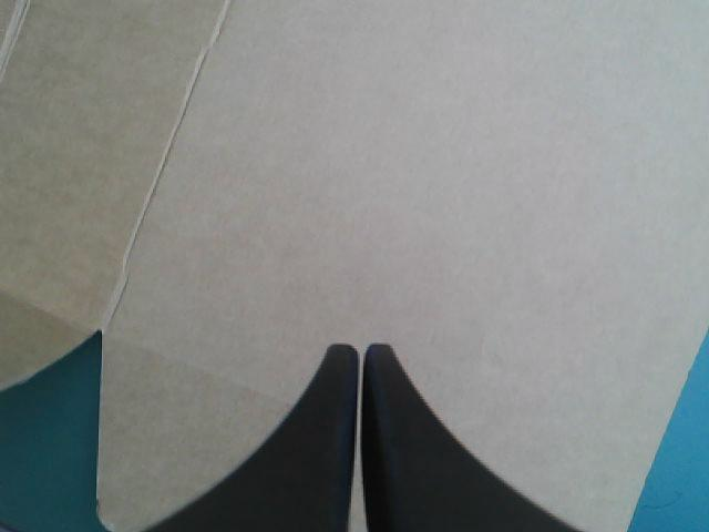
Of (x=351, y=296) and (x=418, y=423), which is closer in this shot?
(x=418, y=423)

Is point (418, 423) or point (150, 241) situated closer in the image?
point (418, 423)

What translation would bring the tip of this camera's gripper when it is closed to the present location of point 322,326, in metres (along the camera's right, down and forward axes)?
(-0.017, 0.012, 0.158)

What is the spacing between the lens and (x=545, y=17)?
0.270 m

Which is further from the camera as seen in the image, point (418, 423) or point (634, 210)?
point (634, 210)

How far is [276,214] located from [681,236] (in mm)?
202

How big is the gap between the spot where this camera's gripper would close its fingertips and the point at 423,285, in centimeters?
15.9

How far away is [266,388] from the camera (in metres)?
0.283

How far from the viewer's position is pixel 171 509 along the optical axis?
28.6 cm

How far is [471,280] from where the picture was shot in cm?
27.7

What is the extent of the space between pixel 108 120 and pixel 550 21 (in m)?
0.226

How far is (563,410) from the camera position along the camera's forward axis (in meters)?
0.278

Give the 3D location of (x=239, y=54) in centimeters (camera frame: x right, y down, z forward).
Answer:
(-5.7, -9.3, 27.5)

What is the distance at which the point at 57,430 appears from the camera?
288mm

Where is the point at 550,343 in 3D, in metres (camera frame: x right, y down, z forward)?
(0.099, 0.052, 0.277)

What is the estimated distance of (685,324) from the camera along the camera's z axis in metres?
0.275

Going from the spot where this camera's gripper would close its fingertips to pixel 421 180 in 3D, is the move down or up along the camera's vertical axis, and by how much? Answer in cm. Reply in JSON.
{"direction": "up", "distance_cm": 6.2}

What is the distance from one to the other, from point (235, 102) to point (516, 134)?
142 millimetres

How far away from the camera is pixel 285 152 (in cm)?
27.7

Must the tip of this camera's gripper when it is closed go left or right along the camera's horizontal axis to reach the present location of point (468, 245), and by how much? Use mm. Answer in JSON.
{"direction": "right", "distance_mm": 57}

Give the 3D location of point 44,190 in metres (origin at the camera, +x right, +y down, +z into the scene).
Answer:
(-0.158, -0.026, 0.283)

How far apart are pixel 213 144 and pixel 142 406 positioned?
0.140 meters

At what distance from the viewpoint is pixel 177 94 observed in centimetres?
27.8

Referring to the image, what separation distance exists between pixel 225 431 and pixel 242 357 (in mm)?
39

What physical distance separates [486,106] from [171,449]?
9.34 inches
